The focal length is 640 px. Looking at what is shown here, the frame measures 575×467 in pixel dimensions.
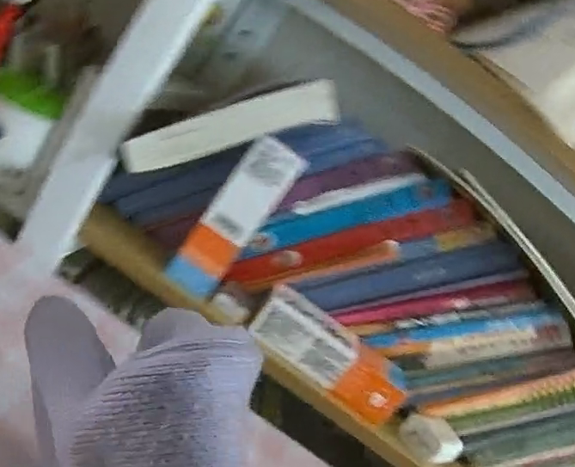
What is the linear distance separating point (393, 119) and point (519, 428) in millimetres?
356

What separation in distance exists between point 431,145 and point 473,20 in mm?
208

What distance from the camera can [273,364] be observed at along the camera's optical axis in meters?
0.524

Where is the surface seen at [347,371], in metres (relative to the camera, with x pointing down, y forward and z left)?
(0.114, 0.530, -0.051)

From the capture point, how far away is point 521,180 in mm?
687

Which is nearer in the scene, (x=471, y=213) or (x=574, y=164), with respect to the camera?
(x=574, y=164)

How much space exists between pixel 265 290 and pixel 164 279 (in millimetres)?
89

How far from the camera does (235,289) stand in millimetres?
552

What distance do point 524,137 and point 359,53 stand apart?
26.6 cm

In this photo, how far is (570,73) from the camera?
1.388ft

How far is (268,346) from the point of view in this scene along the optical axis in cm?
52.8

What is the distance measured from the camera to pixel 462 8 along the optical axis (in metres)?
0.514

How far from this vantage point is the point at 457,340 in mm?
575

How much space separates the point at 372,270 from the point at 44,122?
32.5 centimetres

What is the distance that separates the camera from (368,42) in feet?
1.898

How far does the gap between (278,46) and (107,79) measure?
1.004 feet

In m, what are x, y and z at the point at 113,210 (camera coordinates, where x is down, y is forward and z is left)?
(-0.024, 0.581, 0.159)

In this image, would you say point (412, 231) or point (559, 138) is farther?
point (412, 231)

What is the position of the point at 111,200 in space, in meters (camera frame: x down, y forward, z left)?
(-0.033, 0.579, 0.160)

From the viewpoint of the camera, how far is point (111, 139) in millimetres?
482

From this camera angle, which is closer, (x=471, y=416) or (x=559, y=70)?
(x=559, y=70)
